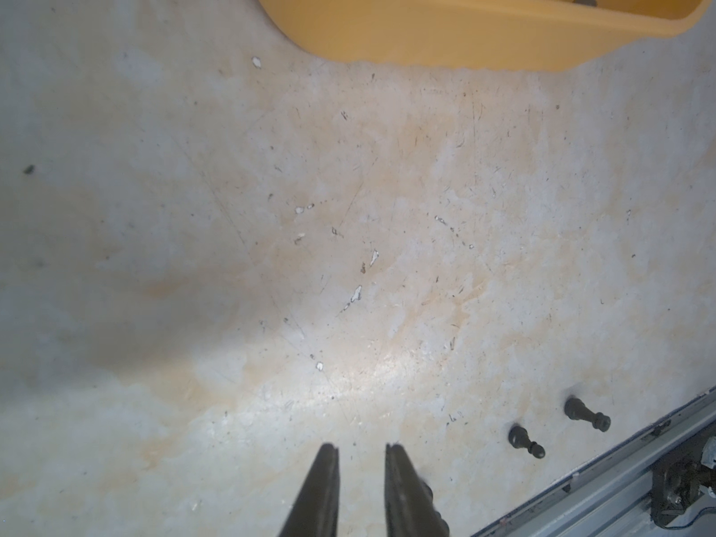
Which lies at a shorter distance from the camera: pixel (481, 438) or pixel (258, 348)?
=> Pixel (258, 348)
How much distance separates the camera from pixel (177, 310)? Answer in m.
=> About 0.135 metres
From the camera, how far is pixel (347, 344)? Answer in m.
=> About 0.169 metres
From the camera, how far is pixel (296, 130)? Answer in m.
=> About 0.150 metres
If you stretched a string from pixel (258, 348) straight to pixel (586, 359), how long would it be? Answer in m.
=> About 0.268 metres
Please tell me the depth of pixel (627, 99) as seen from the camera. Answer in m.
=> About 0.248 metres
